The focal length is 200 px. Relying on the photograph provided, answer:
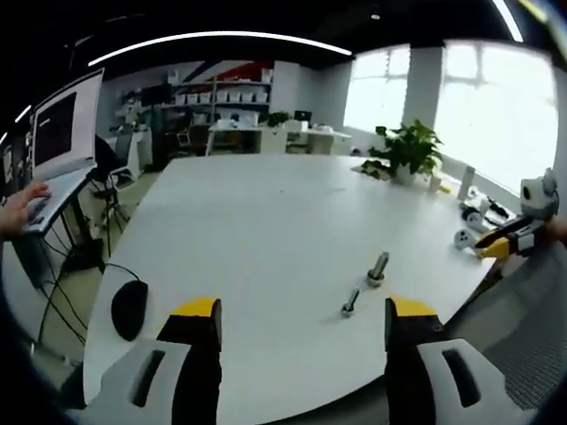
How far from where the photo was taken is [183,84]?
4205mm

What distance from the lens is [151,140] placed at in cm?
310.8

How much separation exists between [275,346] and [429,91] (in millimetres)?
3354

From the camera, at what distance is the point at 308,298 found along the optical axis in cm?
30.4

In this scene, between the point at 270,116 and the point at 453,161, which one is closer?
the point at 453,161

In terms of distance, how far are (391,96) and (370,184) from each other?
124.11 inches

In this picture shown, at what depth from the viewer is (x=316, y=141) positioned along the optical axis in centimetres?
383.3

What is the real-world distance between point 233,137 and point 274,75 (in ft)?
7.421

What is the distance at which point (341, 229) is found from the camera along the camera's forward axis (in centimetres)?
49.4

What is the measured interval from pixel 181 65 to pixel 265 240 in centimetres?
621.5

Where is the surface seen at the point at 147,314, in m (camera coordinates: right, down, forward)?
(-0.219, 0.160, 0.232)

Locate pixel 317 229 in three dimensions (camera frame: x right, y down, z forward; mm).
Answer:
(83, 43, 491)

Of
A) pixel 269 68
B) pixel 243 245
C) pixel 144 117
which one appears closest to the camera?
pixel 243 245

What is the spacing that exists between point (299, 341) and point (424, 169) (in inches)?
42.52

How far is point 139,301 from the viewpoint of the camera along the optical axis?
0.233 meters

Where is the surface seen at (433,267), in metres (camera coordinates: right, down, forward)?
(0.350, 0.133, 0.361)

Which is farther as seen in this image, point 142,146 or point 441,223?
point 142,146

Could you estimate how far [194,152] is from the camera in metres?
4.092

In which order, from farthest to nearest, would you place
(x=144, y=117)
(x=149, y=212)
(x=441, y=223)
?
(x=144, y=117) → (x=441, y=223) → (x=149, y=212)

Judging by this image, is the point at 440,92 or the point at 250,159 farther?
the point at 440,92

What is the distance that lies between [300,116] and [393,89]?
77.61 inches

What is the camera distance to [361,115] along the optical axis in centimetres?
368.5

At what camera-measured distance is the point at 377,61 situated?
292.0cm
